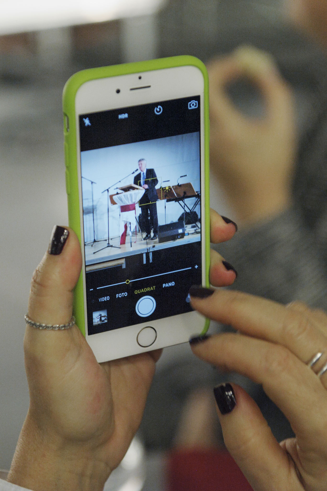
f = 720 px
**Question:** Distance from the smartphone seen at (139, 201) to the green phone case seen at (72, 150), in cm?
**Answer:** 4.2 cm

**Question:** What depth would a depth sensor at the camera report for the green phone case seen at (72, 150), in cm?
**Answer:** 33.0 cm

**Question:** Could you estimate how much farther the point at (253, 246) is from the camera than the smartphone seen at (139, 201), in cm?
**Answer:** 13.0 cm

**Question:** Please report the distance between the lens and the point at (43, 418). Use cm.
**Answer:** 34.7 cm

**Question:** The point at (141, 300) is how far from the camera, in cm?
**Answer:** 36.7 cm

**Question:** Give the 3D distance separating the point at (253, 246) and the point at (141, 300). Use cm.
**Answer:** 13.7 cm

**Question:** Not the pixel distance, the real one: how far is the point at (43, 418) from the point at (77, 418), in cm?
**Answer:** 1.7 cm

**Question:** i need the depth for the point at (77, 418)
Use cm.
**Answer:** 34.3 cm

